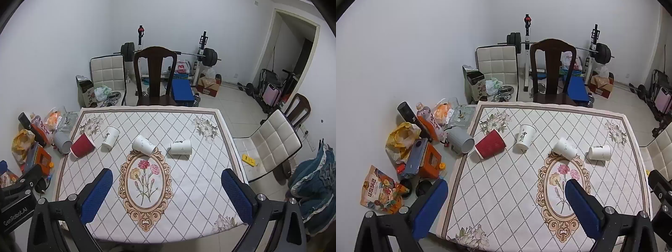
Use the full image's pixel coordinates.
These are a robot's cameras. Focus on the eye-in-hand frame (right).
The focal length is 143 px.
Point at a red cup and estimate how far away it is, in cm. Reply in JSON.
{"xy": [490, 144], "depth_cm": 55.7}
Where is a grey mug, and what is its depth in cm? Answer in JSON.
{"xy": [460, 139], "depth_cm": 56.7}
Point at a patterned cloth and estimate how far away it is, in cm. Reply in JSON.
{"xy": [504, 189], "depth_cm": 50.5}
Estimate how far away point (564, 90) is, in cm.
131.2
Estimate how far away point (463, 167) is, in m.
0.573
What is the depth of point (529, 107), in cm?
75.2
